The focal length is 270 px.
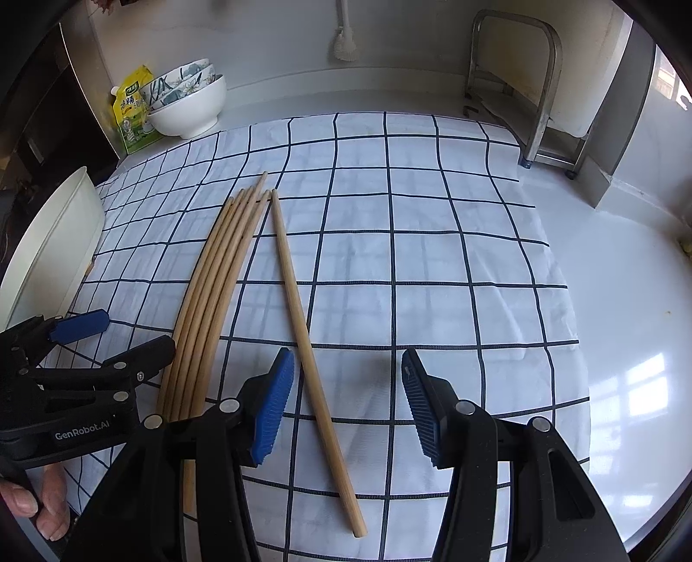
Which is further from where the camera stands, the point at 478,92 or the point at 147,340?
the point at 478,92

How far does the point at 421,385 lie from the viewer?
0.297 ft

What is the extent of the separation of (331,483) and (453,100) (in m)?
0.464

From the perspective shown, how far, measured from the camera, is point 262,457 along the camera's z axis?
0.068 metres

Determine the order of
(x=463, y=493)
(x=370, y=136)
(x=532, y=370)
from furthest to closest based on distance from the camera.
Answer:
(x=370, y=136)
(x=532, y=370)
(x=463, y=493)

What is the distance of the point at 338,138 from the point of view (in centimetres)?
21.9

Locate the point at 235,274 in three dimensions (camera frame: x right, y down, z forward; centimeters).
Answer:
(-7.4, -1.4, 16.4)

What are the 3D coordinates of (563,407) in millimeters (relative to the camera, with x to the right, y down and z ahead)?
(123, 64, 104)

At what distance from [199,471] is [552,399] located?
0.164 meters

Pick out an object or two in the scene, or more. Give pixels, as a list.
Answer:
- metal rack (536, 87)

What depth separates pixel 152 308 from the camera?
16.1cm

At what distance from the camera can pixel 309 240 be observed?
17.5 centimetres

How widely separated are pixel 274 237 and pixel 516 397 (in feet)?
0.598

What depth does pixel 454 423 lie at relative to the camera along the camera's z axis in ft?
0.228

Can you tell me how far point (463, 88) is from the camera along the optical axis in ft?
0.991

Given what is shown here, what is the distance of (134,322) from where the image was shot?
0.156m

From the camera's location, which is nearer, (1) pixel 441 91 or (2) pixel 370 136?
(2) pixel 370 136

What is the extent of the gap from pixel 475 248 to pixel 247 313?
151 millimetres
